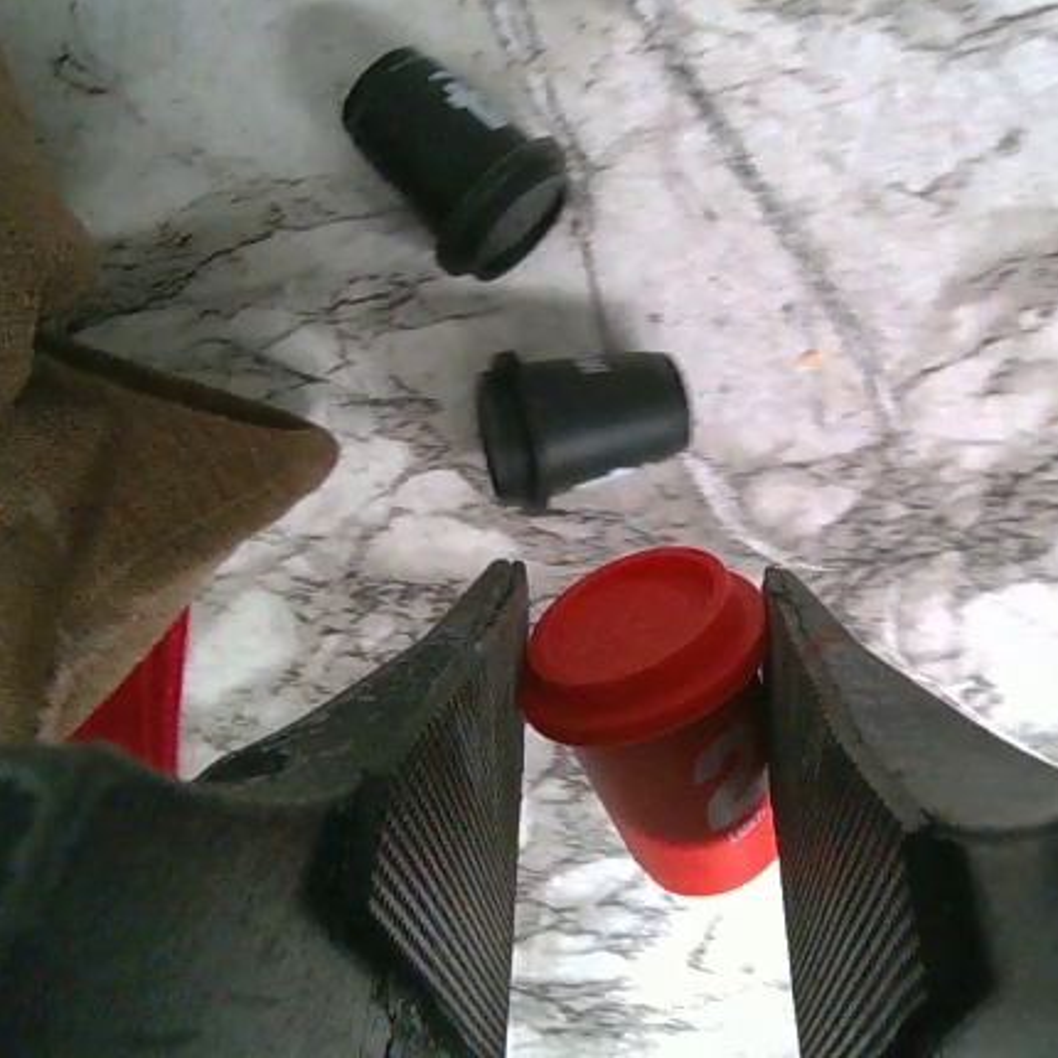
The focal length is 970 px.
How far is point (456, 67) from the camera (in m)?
0.219
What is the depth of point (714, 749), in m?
0.126
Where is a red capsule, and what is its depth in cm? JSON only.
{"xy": [677, 727], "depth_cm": 12.0}
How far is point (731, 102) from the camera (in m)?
0.230
